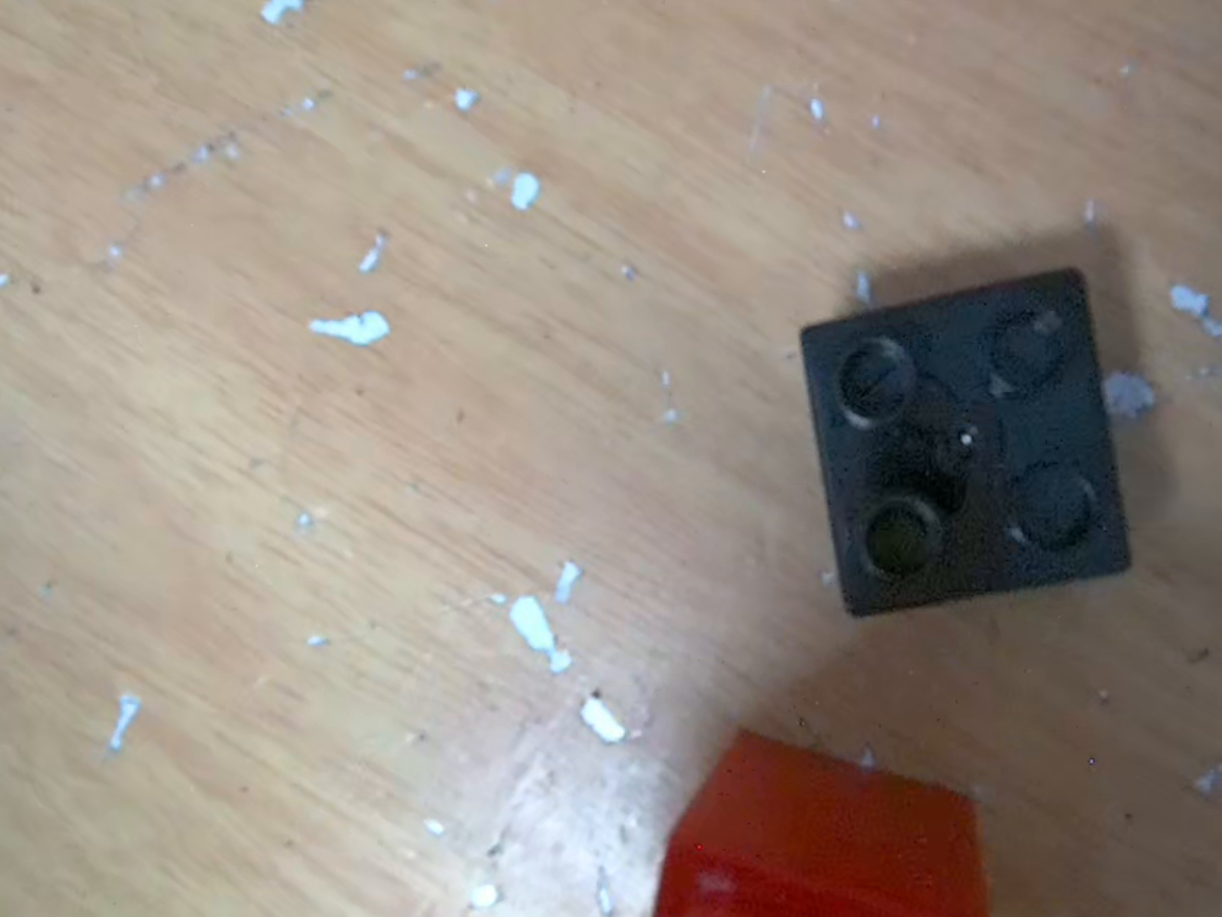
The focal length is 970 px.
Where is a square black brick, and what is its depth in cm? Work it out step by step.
Location: (963, 431)
Opposite edges: (821, 467), (1106, 419)
Size in the image = √((1106 − 821)² + (467 − 419)²) = 289 px
Real size ≈ 3.1 cm
Depth = focal length × real size ÷ size in the image = 970 × 3.1 ÷ 289 = 10.4 cm
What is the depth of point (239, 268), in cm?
14.1
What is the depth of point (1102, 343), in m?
0.121
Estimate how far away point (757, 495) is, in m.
0.129
